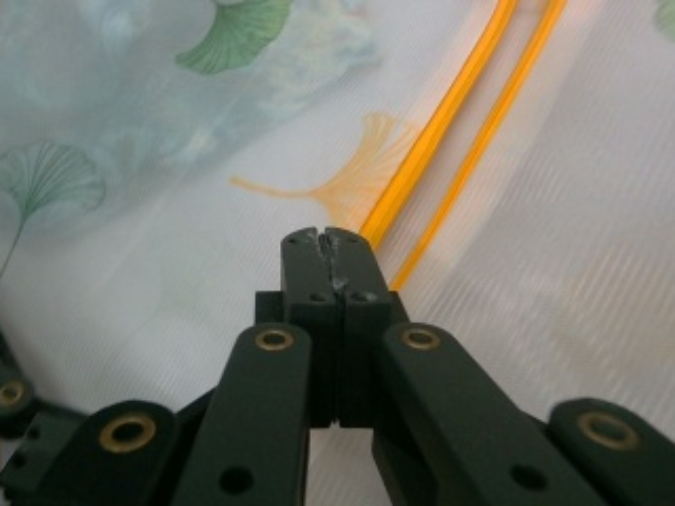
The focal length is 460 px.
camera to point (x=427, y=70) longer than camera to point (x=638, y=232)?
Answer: yes
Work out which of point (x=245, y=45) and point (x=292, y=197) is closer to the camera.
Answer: The closer one is point (x=292, y=197).
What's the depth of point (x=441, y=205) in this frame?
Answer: Somewhere near 13.1 centimeters.
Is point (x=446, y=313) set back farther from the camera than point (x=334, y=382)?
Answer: yes
